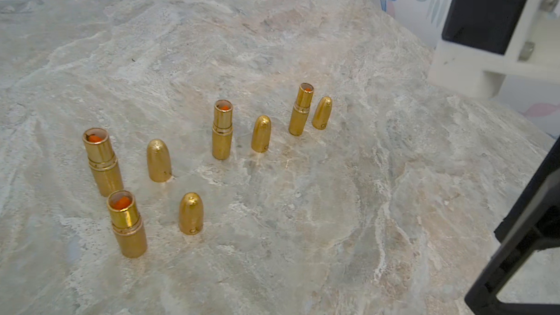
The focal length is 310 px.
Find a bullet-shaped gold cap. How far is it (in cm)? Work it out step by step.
Position in the image: (156, 151)
Edge pixels: (156, 139), (161, 182)
Apparent size = sqrt((161 - 156)^2 + (182 - 139)^2) = 43 px
True size: about 4.0 cm
Depth = focal length * true size / apparent size = 310 * 4.0 / 43 = 28.8 cm
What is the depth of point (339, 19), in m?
0.621
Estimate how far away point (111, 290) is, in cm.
22.3
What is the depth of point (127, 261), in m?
0.238
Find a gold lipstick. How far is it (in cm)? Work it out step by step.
Position in the image: (304, 95)
Edge pixels: (294, 135), (307, 82)
Apparent size = sqrt((307 - 294)^2 + (135 - 82)^2) = 55 px
True size: about 6.2 cm
Depth = focal length * true size / apparent size = 310 * 6.2 / 55 = 34.9 cm
